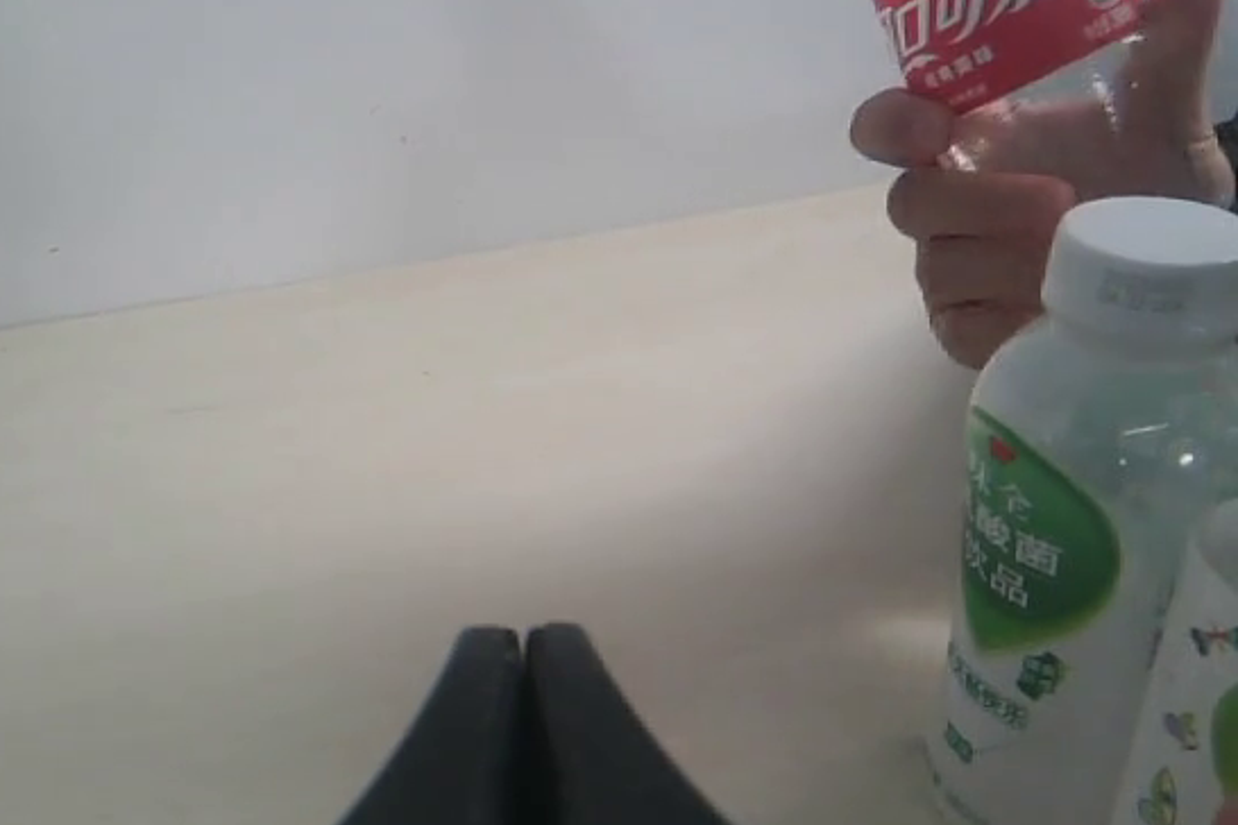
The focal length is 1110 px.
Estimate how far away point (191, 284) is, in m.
0.683
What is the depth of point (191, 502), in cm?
49.5
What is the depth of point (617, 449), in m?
0.504
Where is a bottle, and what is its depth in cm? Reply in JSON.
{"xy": [1105, 413], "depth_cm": 23.8}
